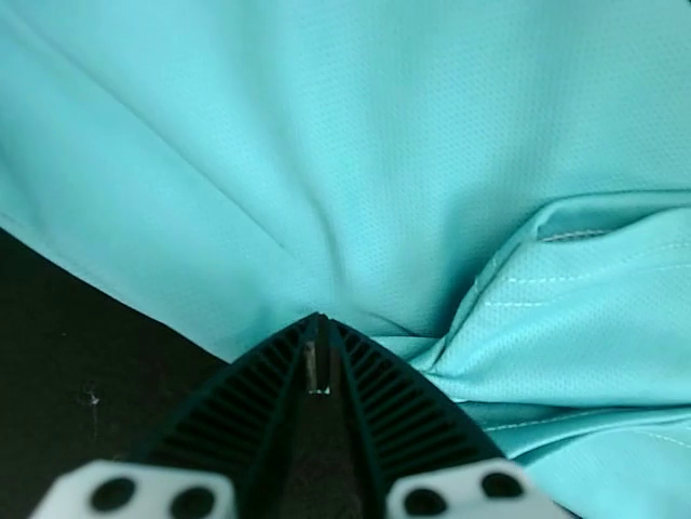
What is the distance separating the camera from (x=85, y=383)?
175 millimetres

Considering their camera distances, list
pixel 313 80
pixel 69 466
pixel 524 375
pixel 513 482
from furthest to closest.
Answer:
pixel 69 466 > pixel 524 375 > pixel 313 80 > pixel 513 482

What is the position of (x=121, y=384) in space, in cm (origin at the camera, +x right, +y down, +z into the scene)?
(-7.8, 4.7, 17.5)

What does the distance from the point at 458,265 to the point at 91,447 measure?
0.157 metres

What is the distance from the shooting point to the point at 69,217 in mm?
139

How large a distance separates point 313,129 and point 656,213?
0.090 m

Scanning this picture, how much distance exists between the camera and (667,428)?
5.79 inches

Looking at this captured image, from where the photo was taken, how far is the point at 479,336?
137mm

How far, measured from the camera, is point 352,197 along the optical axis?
0.426 feet

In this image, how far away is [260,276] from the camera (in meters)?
0.144

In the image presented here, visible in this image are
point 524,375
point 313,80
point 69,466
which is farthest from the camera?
point 69,466

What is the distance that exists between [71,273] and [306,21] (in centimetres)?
9.9

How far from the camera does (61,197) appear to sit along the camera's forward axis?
136 mm

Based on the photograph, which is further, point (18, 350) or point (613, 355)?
point (18, 350)

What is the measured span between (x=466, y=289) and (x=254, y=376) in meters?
0.069

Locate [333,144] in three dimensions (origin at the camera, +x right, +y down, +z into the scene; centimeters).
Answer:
(-0.2, -2.7, 12.4)

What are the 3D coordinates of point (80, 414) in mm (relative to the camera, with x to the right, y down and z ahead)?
(-96, 60, 182)

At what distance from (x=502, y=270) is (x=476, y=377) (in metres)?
0.036

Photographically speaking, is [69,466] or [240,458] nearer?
[240,458]

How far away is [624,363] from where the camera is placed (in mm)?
140

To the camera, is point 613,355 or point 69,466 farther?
point 69,466

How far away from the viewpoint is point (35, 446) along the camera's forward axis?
0.621ft
